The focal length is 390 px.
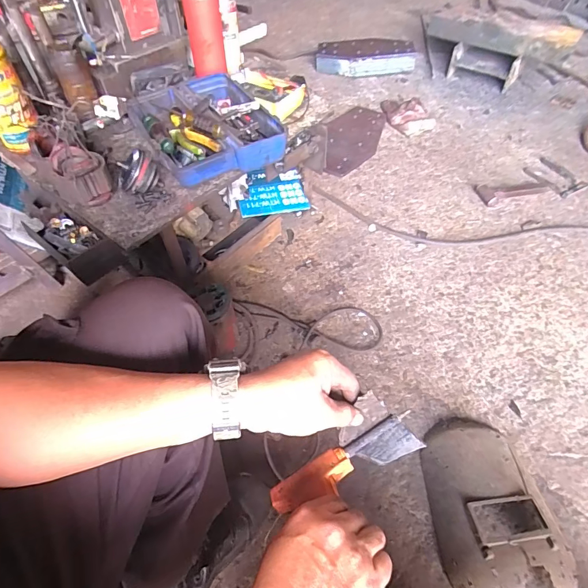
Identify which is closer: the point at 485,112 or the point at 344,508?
the point at 344,508

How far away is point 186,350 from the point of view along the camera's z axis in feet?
1.36

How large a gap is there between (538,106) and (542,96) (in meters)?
0.10

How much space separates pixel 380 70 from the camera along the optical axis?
1.71 meters

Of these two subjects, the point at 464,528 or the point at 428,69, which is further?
the point at 428,69

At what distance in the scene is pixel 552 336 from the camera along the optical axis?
0.91m

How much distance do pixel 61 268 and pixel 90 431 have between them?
2.738 ft

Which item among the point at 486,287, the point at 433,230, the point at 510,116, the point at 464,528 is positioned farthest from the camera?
the point at 510,116

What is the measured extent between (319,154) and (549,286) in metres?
0.68

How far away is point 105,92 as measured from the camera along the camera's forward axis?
0.87 metres

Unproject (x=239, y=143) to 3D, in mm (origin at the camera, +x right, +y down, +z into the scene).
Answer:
(-105, -290, 759)

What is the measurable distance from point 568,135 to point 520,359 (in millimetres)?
1025

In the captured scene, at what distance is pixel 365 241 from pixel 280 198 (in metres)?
0.27

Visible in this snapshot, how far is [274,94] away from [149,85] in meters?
0.27

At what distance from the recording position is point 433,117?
1519 mm

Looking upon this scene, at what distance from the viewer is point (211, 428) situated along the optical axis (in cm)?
34.5

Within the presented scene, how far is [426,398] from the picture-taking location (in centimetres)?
82.2

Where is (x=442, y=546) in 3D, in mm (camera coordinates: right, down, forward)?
(245, 418, 651)

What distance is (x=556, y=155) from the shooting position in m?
1.35

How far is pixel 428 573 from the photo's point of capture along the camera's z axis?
0.64m

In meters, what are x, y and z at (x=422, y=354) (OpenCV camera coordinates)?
(0.290, 0.137, 0.885)

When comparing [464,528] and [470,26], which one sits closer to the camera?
[464,528]

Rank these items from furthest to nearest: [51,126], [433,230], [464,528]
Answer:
[433,230], [51,126], [464,528]
